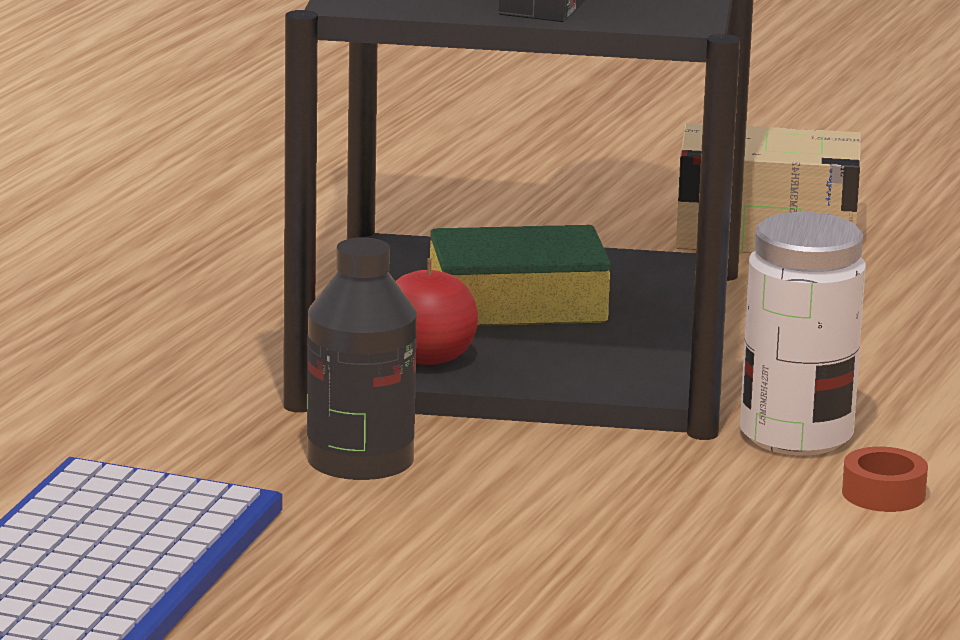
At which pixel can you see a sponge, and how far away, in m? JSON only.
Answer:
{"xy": [528, 272], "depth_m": 2.192}

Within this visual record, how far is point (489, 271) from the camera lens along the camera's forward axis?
7.180 feet

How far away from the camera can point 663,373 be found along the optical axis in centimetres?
214.1

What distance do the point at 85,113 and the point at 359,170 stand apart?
353mm

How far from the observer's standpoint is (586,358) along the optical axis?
85.02 inches

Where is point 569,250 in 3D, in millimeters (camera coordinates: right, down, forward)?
(56, -43, 2215)

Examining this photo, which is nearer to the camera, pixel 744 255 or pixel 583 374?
pixel 583 374

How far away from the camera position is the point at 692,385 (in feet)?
6.820

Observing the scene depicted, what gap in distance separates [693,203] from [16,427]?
0.519 m

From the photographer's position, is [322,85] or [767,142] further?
[322,85]

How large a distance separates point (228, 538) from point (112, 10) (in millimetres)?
1003

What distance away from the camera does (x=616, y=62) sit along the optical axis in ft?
9.010

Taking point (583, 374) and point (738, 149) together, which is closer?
point (583, 374)

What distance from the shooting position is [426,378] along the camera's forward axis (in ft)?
6.971

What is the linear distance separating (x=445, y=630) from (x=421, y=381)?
295 millimetres

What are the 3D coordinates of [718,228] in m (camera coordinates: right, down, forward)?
(0.136, -0.052, 2.037)

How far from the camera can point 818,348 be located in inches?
80.26

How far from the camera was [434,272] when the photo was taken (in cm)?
213.5
